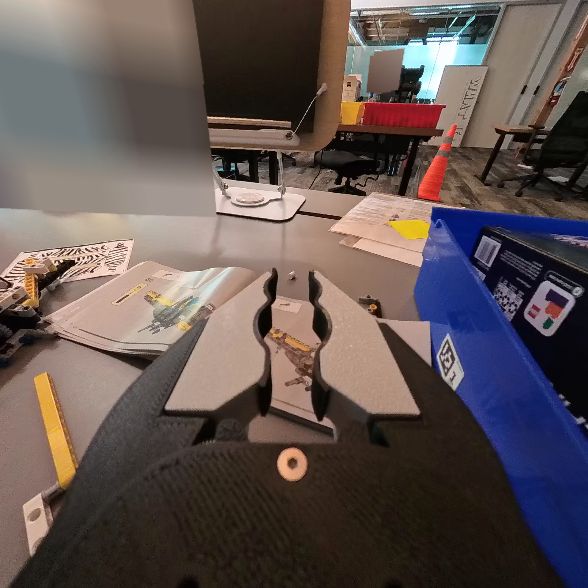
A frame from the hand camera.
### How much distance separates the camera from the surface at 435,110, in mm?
1300

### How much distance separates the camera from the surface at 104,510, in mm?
44

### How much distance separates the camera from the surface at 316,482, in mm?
47

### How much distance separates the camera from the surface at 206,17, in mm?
364

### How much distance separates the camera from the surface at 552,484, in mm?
89

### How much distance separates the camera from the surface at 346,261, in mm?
365

